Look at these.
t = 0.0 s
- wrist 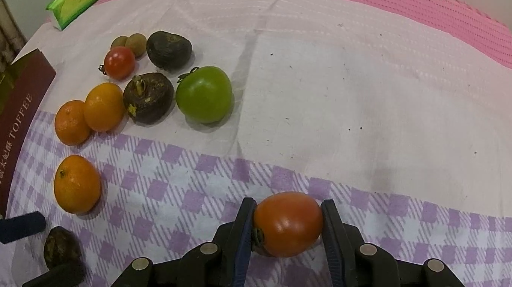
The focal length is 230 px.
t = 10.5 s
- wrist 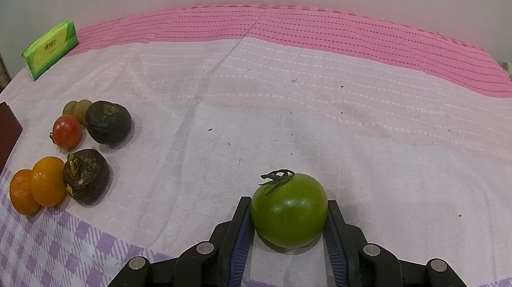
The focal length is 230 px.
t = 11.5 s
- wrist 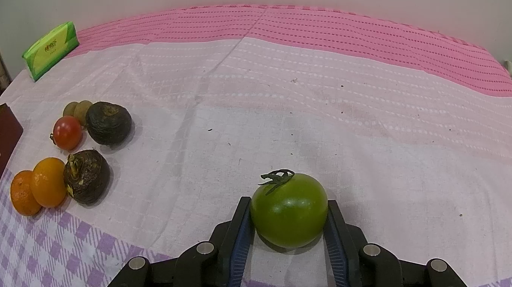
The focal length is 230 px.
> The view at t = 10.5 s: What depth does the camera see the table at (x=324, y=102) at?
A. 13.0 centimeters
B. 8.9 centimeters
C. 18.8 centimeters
C
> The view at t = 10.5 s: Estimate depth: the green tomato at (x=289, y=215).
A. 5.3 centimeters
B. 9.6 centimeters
B
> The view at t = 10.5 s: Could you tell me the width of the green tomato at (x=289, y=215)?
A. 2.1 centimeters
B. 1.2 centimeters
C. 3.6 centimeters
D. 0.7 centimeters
C
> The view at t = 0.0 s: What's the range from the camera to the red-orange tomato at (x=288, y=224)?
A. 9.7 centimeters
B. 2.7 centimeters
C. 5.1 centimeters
A
